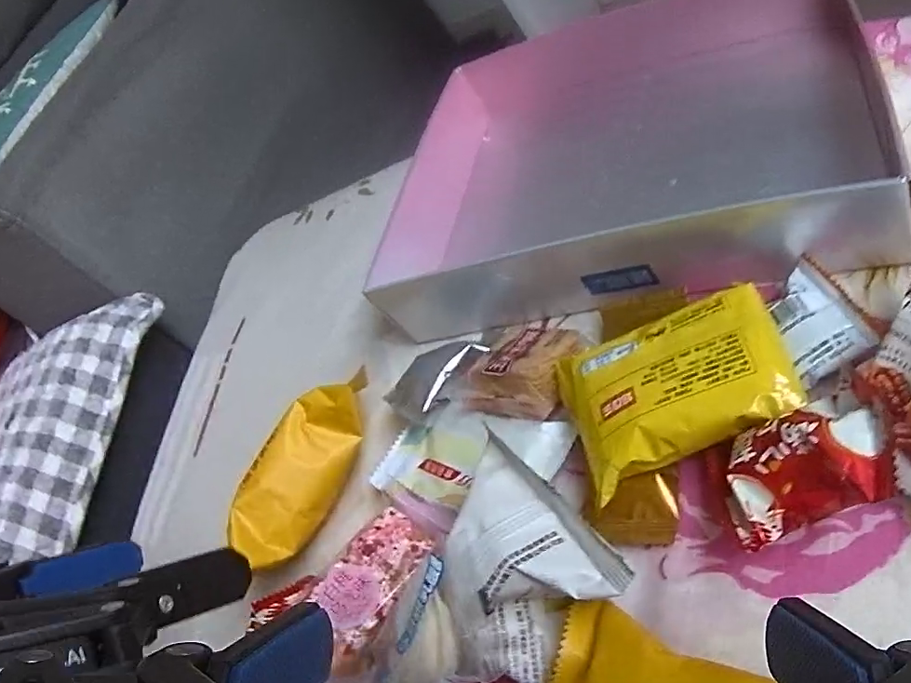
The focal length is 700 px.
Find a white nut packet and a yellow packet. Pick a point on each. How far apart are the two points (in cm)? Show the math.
White nut packet: pixel (521, 542), depth ≈ 21.6 cm
Yellow packet: pixel (655, 395), depth ≈ 23.2 cm
Offset in the image plane ≈ 6.5 cm
Depth offset = 23.2 - 21.6 = 1.6 cm
Straight-line distance = √(offset in the image plane² + depth offset²) = √(6.5² + 1.6²) = 6.7 cm
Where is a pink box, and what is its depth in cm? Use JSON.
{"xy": [697, 139], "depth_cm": 33.0}
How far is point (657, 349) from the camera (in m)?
0.24
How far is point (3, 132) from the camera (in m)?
0.54
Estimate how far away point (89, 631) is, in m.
0.15
